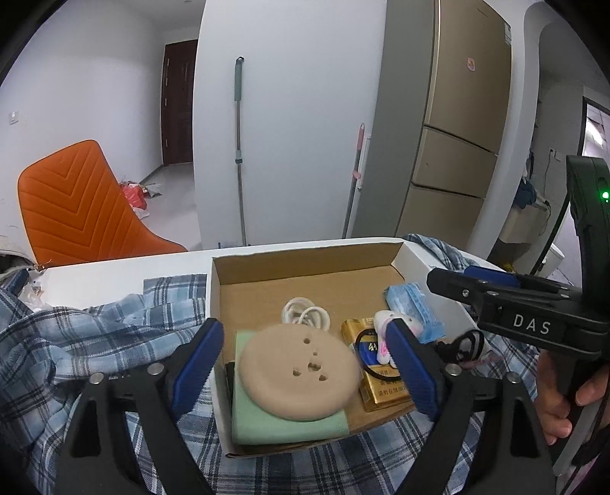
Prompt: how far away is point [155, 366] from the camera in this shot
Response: Estimated at 6.7 cm.

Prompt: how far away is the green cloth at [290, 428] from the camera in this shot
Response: Estimated at 11.2 cm.

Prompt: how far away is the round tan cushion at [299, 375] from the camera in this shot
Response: Estimated at 13.5 cm.

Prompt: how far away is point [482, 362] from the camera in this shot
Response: Estimated at 15.5 cm.

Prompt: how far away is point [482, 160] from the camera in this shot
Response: Estimated at 79.1 cm.

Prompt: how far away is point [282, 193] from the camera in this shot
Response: Estimated at 127.5 cm.

